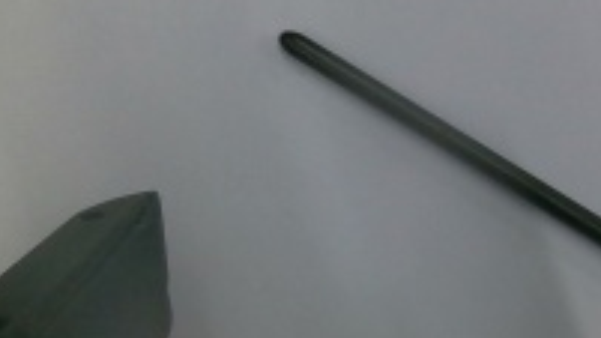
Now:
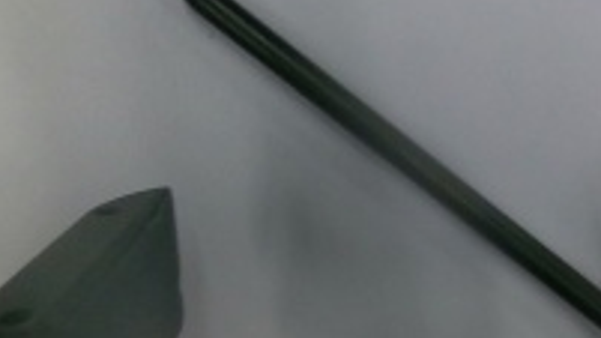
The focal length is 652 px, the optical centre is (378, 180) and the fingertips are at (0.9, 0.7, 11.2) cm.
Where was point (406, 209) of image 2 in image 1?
[459, 186]
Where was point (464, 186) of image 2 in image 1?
[513, 166]
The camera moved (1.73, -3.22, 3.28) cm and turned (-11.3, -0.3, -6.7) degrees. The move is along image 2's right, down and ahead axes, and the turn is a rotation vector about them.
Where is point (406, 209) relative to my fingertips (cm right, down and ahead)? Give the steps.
Same point in image 1: (459, 186)
Lens distortion: small
Corrected for the turn = (459, 186) rotated by (11.3, 0.3, 6.7) degrees = (470, 66)
Parallax in y = 66 − 209 = -143 px
Pixels from centre = 66 − 180 = -114 px
Depth = (focal length × move down − pixels from centre × move ahead) ÷ parallax = (652 × (-3.22) − (-114) × 3.28) ÷ (-143) = (-2099.44 − (-373.92)) ÷ (-143) = -1725.52 ÷ (-143) = 12.1 cm
Right of the camera = (x − centre x) × depth ÷ focal length = (406 − 378) × 12.1 ÷ 652 = 0.5 cm
Down from the camera = (y − centre y) × depth ÷ focal length = (209 − 180) × 12.1 ÷ 652 = 0.5 cm
From the fingertips = (right, down, depth) − fingertips = (0.5, 0.5, 12.1) − (0.9, 0.7, 11.2) = (-0.4, -0.2, 0.9) cm
Would closing now pinch that exact spot? maybe
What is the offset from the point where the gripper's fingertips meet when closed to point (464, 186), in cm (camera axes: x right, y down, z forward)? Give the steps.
Same point in image 1: (513, 166)
Lens distortion: small
Corrected for the turn = (513, 166) rotated by (11.3, 0.3, 6.7) degrees = (528, 52)
Parallax in y = 52 − 186 = -134 px
Pixels from centre = 52 − 180 = -128 px
Depth = (focal length × move down − pixels from centre × move ahead) ÷ parallax = (652 × (-3.22) − (-128) × 3.28) ÷ (-134) = (-2099.44 − (-419.84)) ÷ (-134) = -1679.6 ÷ (-134) = 12.5 cm
Right of the camera = (x − centre x) × depth ÷ focal length = (464 − 378) × 12.5 ÷ 652 = 1.6 cm
Down from the camera = (y − centre y) × depth ÷ focal length = (186 − 180) × 12.5 ÷ 652 = 0.1 cm
From the fingertips = (right, down, depth) − fingertips = (1.6, 0.1, 12.5) − (0.9, 0.7, 11.2) = (0.7, -0.6, 1.3) cm
Would closing now pinch that exact spot? maybe
